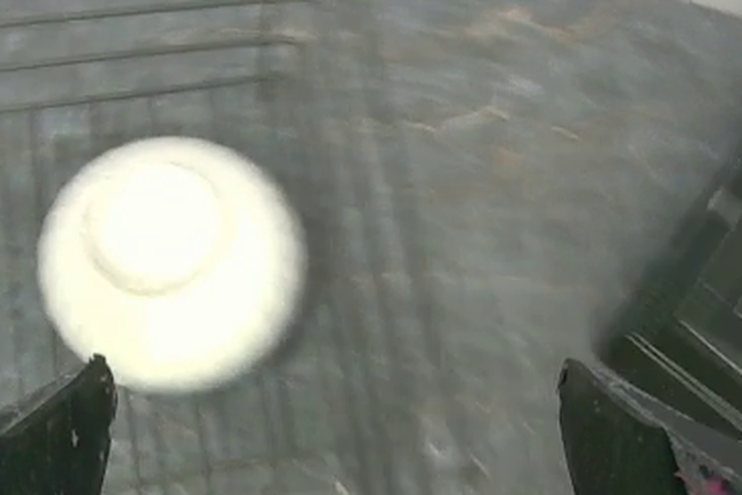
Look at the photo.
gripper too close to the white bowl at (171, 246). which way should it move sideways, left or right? Right
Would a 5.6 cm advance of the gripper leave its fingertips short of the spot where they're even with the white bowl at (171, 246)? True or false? True
